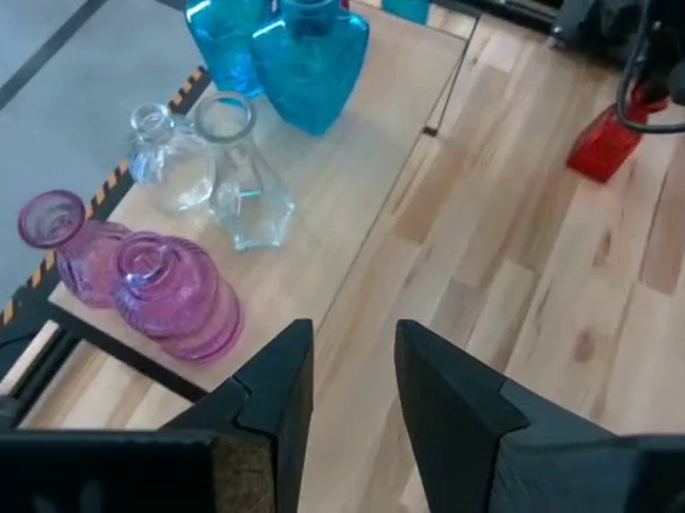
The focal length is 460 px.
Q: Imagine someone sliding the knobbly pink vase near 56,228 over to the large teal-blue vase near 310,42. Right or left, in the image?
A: right
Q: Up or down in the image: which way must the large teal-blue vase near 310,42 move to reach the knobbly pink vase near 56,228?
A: down
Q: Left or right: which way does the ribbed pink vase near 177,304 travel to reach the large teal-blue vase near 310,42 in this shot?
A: right
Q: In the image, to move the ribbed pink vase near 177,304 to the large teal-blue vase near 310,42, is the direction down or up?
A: up
